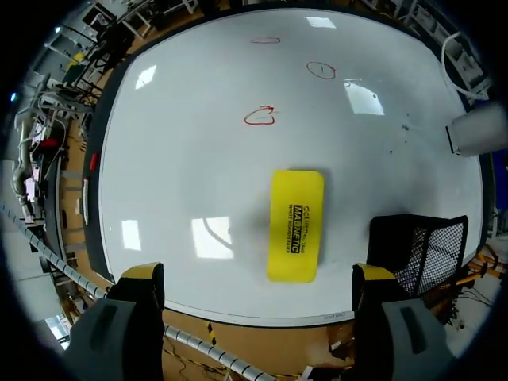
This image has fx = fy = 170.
Let's figure out how wide the yellow eraser is.
[A] 1.2cm
[B] 4.8cm
[C] 2.4cm
[B]
Tell me how far into the scene the yellow eraser sits, measured from the camera.
[A] 8.1cm
[B] 14.9cm
[C] 2.4cm
[D] 4.4cm
[B]
